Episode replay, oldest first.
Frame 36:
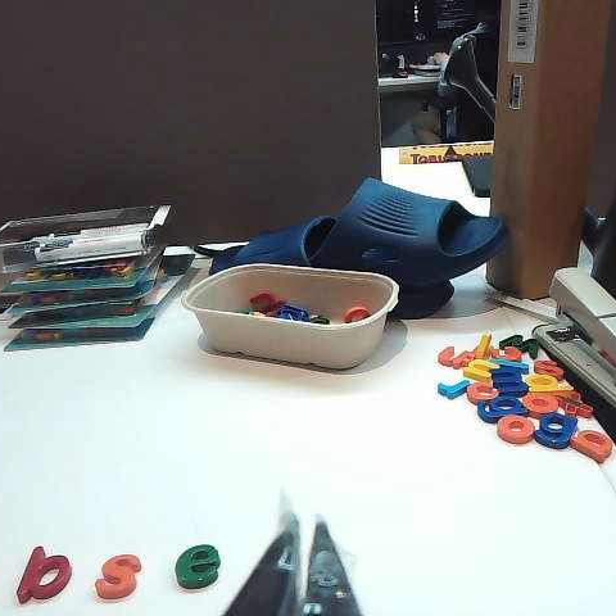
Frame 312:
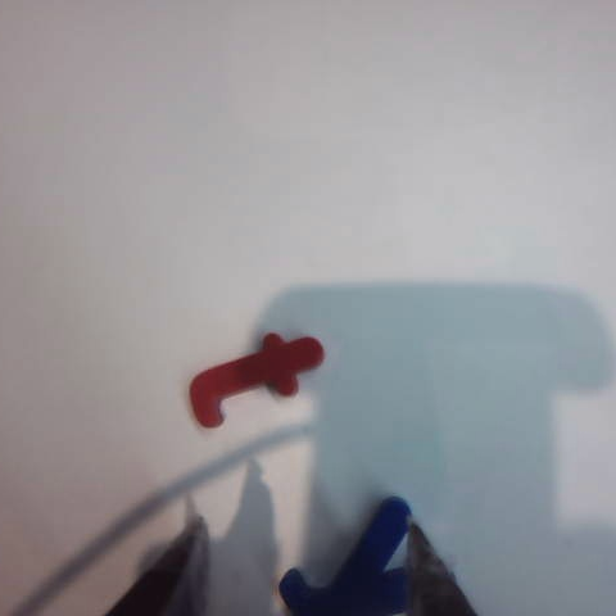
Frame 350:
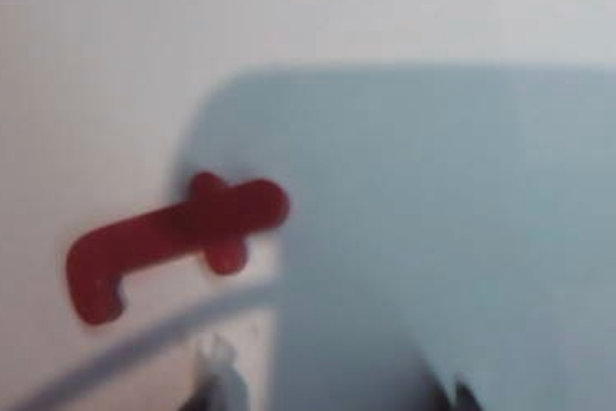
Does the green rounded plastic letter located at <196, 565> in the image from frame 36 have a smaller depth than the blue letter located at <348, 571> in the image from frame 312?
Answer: no
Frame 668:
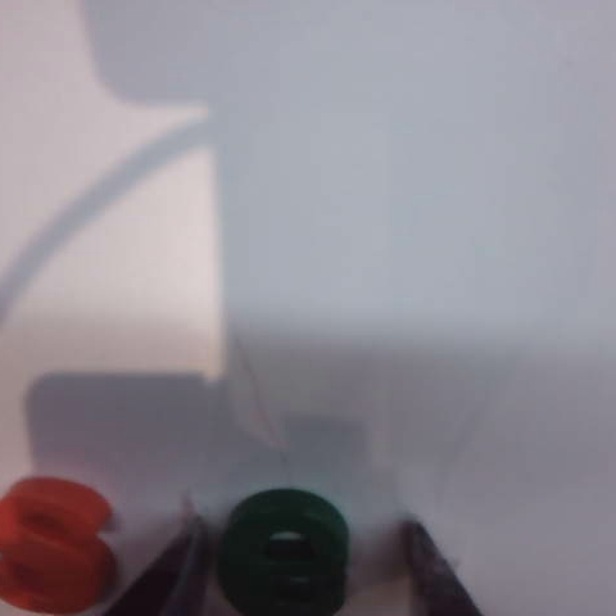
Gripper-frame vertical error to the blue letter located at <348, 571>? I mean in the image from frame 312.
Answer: down by 3.2 cm
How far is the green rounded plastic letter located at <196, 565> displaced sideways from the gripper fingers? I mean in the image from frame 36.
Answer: left by 7.8 cm
